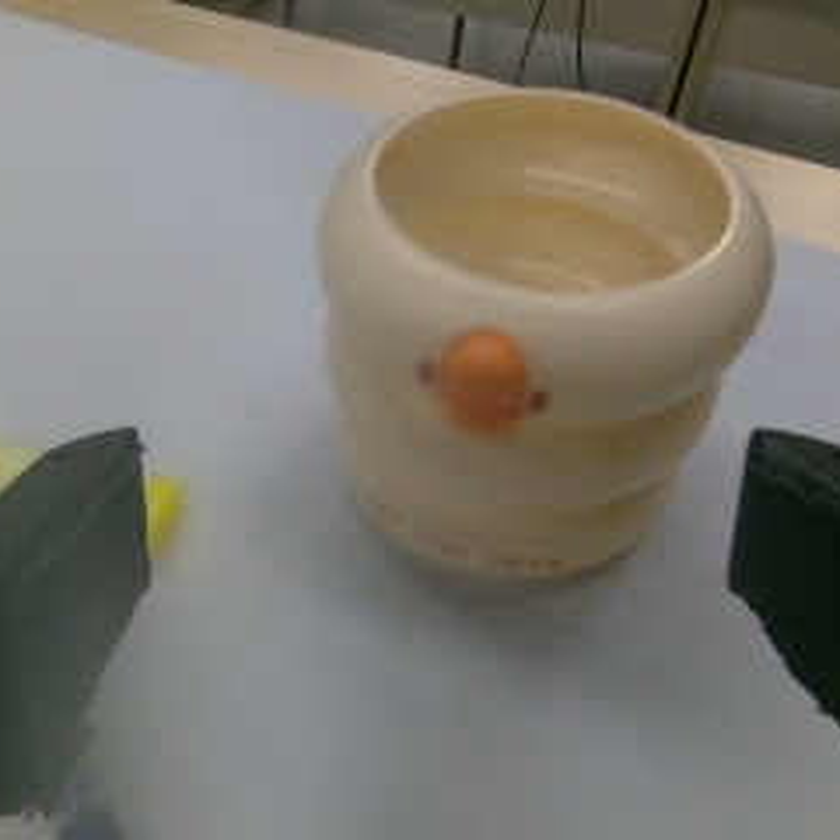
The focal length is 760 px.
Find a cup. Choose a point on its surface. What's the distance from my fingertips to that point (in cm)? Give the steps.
Where the fingertips would meet: at (430, 463), depth ~ 11.2 cm
Cup: at (547, 239), depth ~ 19.9 cm
Ahead = object depth - fingertip depth = 19.9 - 11.2 = 8.7 cm
Right of the fingertips ~ 3.8 cm
Down from the fingertips ~ -5.3 cm
Distance = sqrt(ahead**2 + right**2 + down**2) = sqrt(8.7**2 + 3.8**2 + (-5.3)**2) = 10.9 cm
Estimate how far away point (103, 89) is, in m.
0.395
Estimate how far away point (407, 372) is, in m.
0.157
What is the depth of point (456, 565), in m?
0.215
